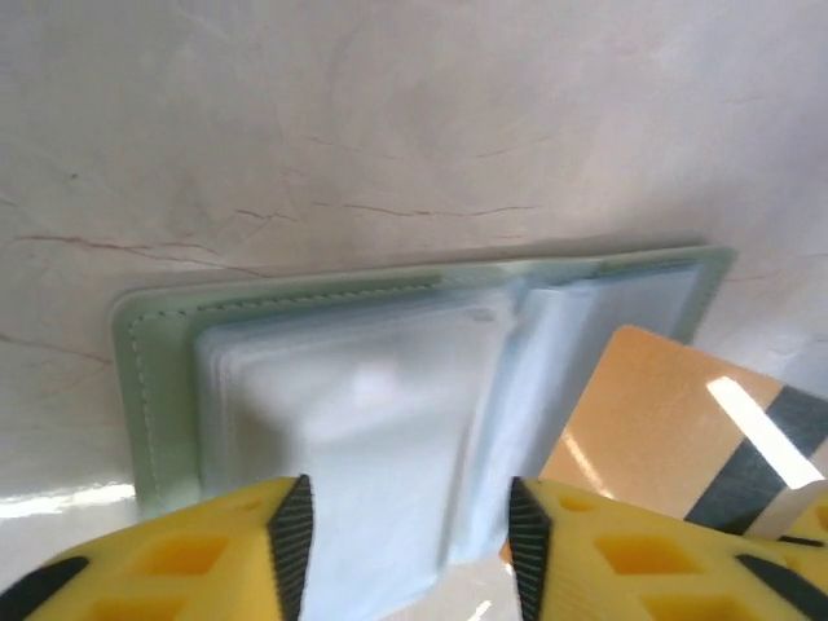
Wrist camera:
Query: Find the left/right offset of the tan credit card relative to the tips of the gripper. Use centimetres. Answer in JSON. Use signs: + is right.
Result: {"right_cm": 7.8}
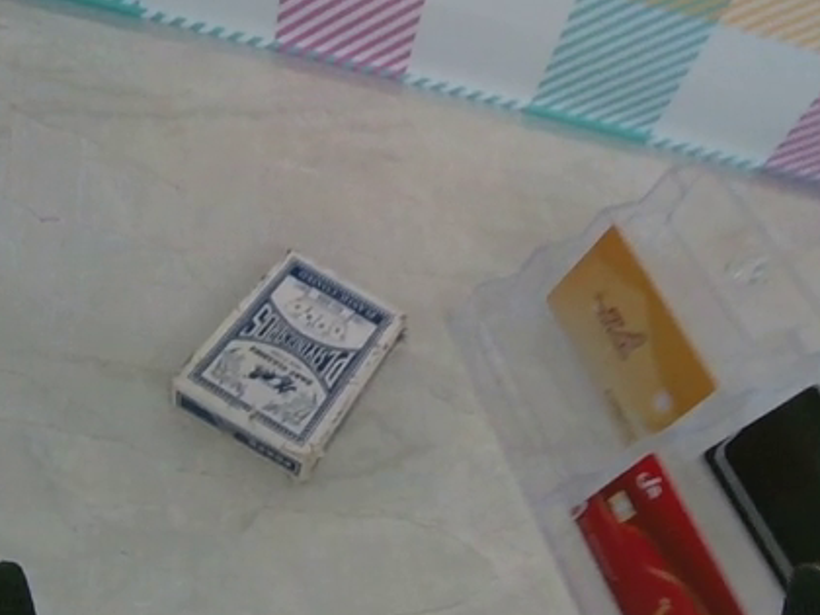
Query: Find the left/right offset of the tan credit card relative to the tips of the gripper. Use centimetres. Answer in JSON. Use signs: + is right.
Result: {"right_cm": 10.0}
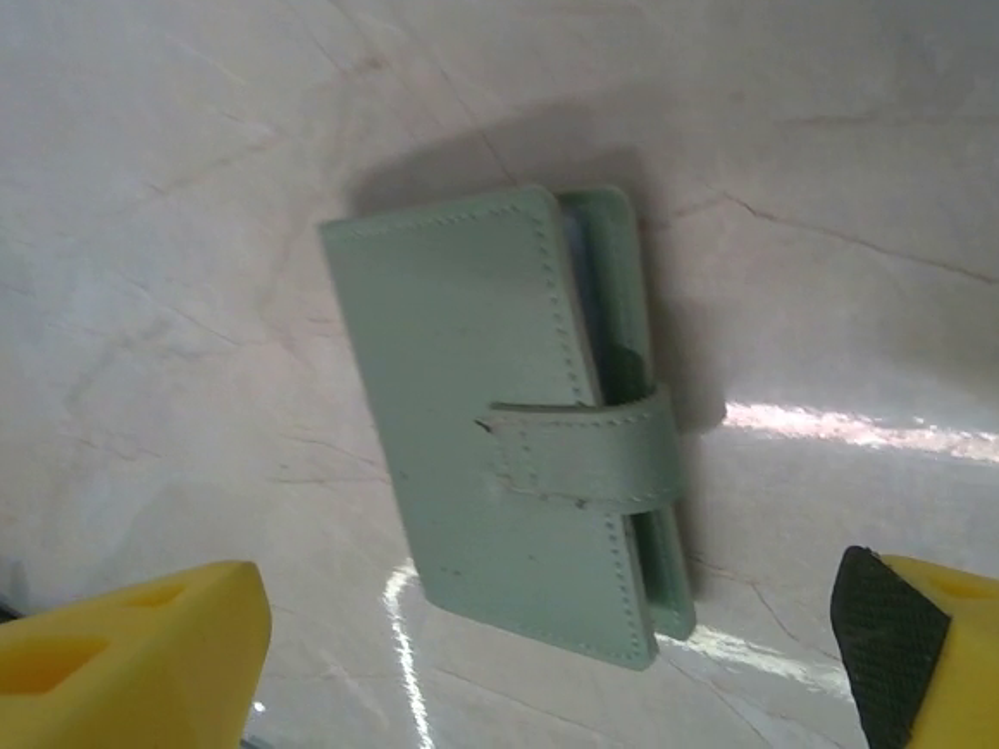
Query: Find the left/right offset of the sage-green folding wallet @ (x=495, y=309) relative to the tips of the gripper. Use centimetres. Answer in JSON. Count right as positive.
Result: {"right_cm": -1.1}
